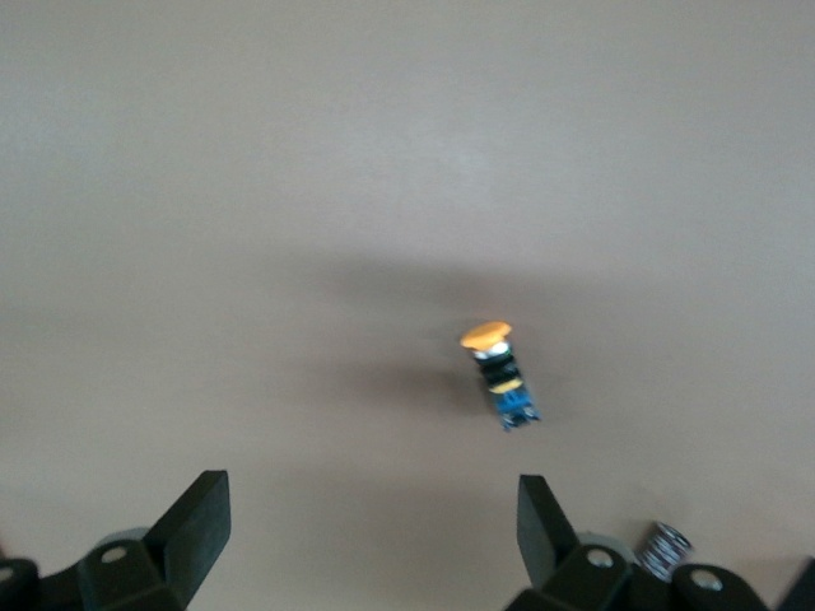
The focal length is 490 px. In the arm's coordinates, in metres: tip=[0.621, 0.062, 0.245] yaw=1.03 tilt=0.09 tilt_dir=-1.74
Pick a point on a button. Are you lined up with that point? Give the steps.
Button: at (501, 373)
Spot straight below the gripper: (419, 335)
Gap right in the picture ≈ 0.063 m
Gap up in the picture ≈ -0.024 m
Picture right, in the arm's axes = (cos(yaw), sin(yaw)) = (cos(1.03), sin(1.03)) = (0.515, 0.857)
Picture up, in the arm's axes = (-sin(yaw), cos(yaw)) = (-0.857, 0.515)
Move = gap right × picture right + gap up × picture up = 0.063 × (0.515, 0.857) + (-0.024) × (-0.857, 0.515) = (0.053, 0.042) m
Target = tip + move = (0.621, 0.062) + (0.053, 0.042) = (0.674, 0.104) m
Distance to move = √(0.053² + 0.042²) = 0.068 m
Lined up (within 0.02 m)? 0.068 ≥ 0.02, so no
